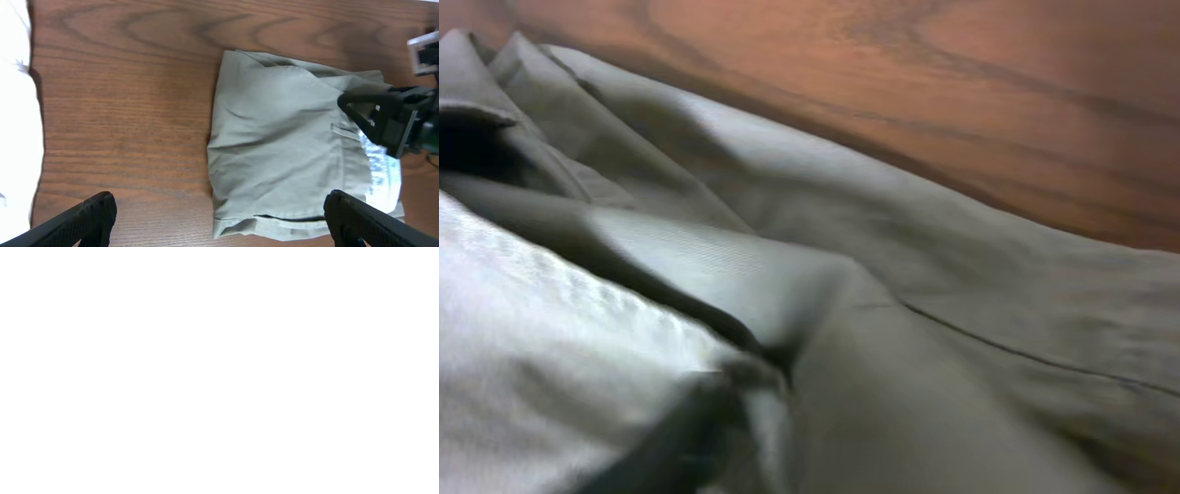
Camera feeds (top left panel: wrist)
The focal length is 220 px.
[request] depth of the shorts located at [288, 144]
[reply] 309 millimeters
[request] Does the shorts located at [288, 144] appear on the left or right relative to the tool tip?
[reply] right
